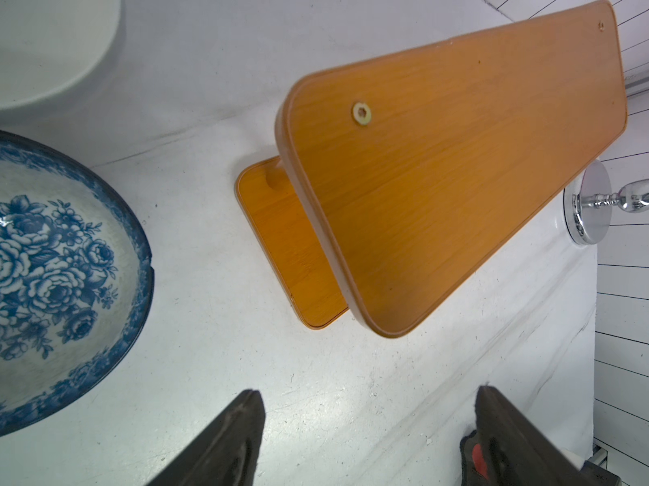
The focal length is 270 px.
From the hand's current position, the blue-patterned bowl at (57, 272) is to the left.
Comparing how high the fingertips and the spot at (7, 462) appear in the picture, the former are higher.
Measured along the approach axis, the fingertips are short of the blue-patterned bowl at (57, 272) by 2.6 inches.
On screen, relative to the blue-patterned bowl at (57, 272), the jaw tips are lower.
